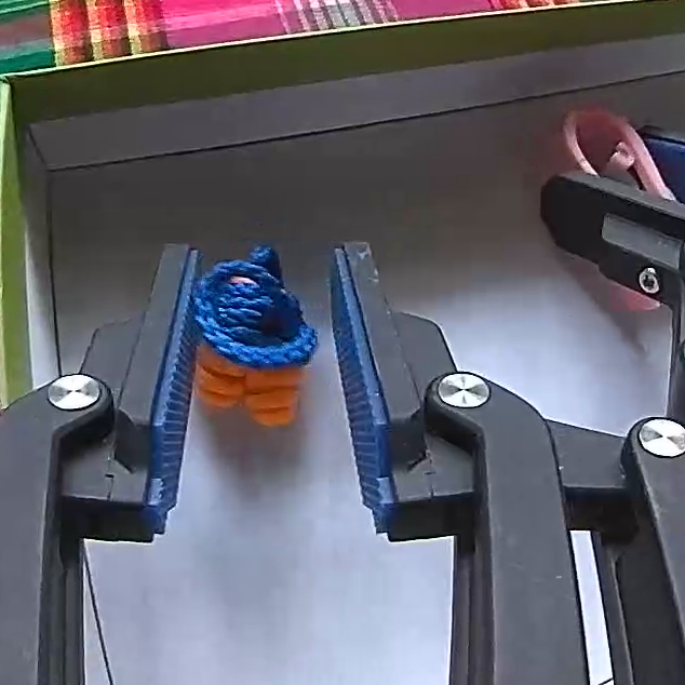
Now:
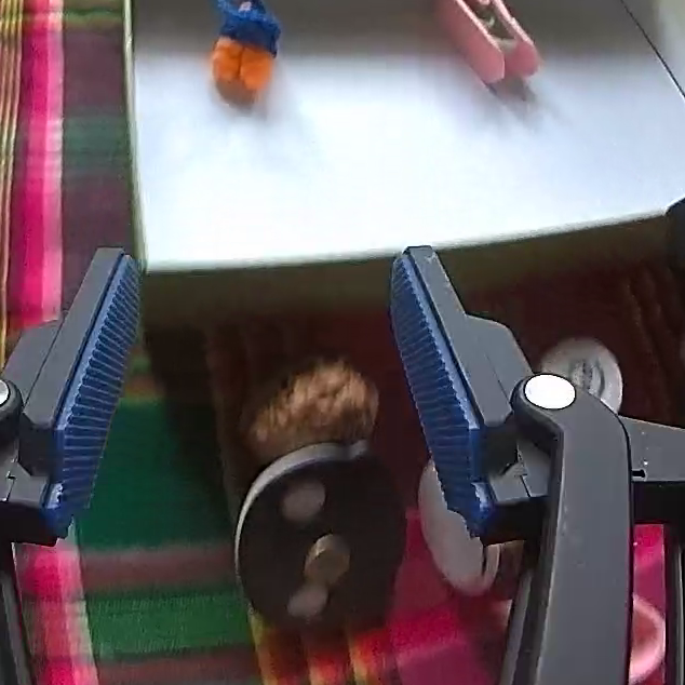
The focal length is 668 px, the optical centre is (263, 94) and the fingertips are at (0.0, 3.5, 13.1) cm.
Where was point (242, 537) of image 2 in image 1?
out of view
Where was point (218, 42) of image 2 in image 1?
[201, 357]
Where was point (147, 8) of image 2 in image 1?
[69, 232]
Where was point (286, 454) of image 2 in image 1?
out of view
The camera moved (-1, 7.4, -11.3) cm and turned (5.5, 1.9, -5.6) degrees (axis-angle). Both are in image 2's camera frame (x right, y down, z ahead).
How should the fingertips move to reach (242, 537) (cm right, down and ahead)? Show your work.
In image 1: out of view, so can't triangulate
Depth ≈ 11.4 cm
Right of the camera ≈ -0.4 cm
Down from the camera ≈ 9.0 cm
From the fingertips = (right, down, depth) − fingertips = (-0.4, 9.0, 11.4) − (0.0, 3.5, 13.1) = (-0.4, 5.5, -1.7) cm
Would closing now pinch that exact spot? no
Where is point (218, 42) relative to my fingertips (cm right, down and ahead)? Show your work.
In image 1: (201, 357)
Lens distortion: large, but it has little effect on this depth
Without the rotation = (201, 357) rotated by (-5.5, -1.9, 5.6) degrees = (146, 427)
Disparity in y = 427 − 42 = 385 px
Pixels from centre = 427 − 94 = 333 px
Depth = (focal length × move down − pixels from centre × move ahead) / disparity = (668 × 7.4 − 333 × (-11.3)) / 385 = (4943.2 − (-3762.9)) / 385 = 8706.1 / 385 = 22.6 cm
Right of the camera = (x − centre x) × depth / focal length = (218 − 263) × 22.6 / 668 = -1.5 cm
Down from the camera = (y − centre y) × depth / focal length = (42 − 94) × 22.6 / 668 = -1.8 cm
From the fingertips = (right, down, depth) − fingertips = (-1.5, -1.8, 22.6) − (0.0, 3.5, 13.1) = (-1.5, -5.3, 9.5) cm
Would closing now pinch that exact spot? no
